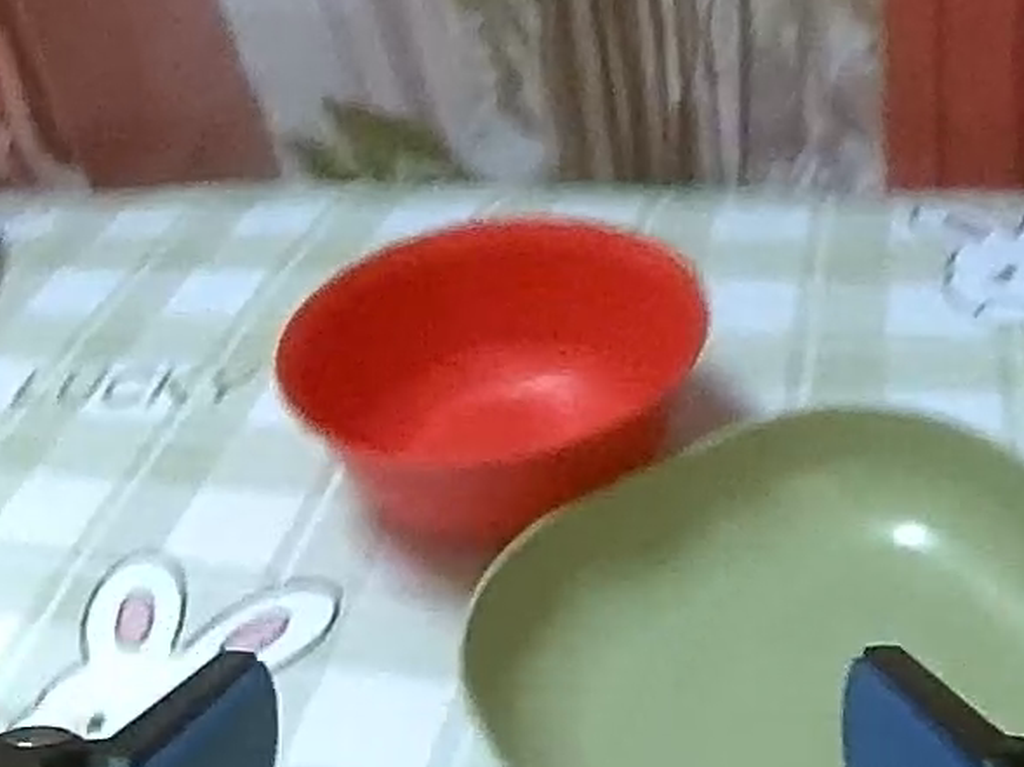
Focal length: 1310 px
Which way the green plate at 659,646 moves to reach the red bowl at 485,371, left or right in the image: left.
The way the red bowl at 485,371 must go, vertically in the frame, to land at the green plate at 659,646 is down.
